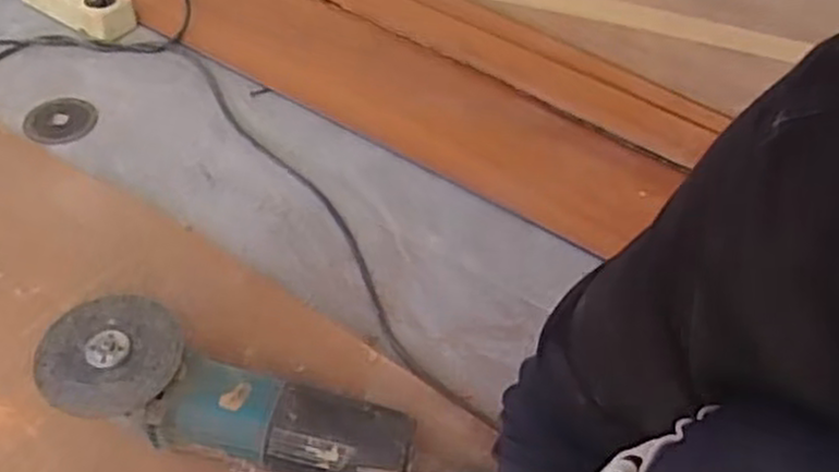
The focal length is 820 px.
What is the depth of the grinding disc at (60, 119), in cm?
89.5
